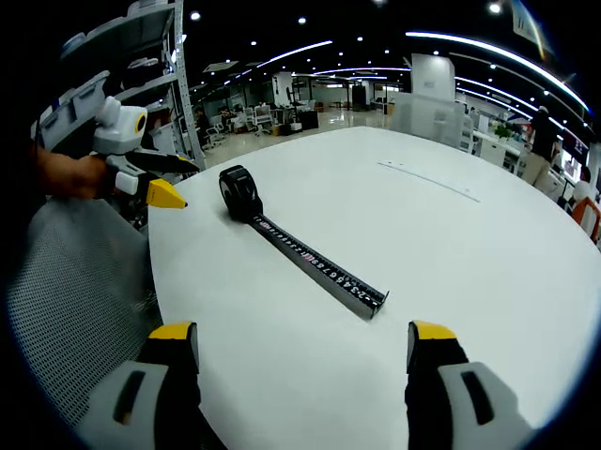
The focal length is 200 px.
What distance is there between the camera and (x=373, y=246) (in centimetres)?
25.8

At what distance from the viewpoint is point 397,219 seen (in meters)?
0.298

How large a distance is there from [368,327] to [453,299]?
11.2 cm

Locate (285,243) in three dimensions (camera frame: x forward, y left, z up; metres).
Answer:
(0.262, 0.024, -0.015)

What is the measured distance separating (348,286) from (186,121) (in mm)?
1107

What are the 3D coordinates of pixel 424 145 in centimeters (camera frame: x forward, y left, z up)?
(69.8, -53.2, 38.1)

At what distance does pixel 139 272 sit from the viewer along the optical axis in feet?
0.799

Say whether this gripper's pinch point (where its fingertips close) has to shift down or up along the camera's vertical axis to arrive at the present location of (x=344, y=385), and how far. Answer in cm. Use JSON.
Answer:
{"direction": "down", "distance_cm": 6.8}

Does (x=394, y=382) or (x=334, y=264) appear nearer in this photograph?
(x=394, y=382)

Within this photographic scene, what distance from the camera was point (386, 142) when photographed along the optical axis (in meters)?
0.701

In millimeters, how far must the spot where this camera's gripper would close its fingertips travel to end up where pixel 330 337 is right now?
60

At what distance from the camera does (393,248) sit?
25.0 cm

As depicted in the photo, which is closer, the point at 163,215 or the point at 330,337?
the point at 330,337

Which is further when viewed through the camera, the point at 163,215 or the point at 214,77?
the point at 214,77

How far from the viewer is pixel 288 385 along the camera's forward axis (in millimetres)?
132

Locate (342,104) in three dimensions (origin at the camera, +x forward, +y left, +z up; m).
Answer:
(5.380, -1.234, 4.125)

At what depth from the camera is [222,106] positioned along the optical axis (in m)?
4.901

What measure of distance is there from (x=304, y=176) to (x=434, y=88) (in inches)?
232.18

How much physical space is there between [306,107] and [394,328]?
18.609 feet

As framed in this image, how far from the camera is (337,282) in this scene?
20.3cm

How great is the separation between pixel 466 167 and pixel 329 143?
530 mm

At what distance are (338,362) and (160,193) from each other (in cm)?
23.7

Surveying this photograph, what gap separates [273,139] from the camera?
4087 millimetres

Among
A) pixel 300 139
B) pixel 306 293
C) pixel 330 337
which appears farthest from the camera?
pixel 300 139

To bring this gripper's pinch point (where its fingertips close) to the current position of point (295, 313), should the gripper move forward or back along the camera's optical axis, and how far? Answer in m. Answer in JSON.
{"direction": "forward", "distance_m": 0.066}

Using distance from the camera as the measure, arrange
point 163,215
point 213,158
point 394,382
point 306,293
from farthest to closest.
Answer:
point 213,158 → point 163,215 → point 306,293 → point 394,382

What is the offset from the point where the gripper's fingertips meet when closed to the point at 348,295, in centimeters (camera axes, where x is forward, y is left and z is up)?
(6.5, -4.1, -0.3)
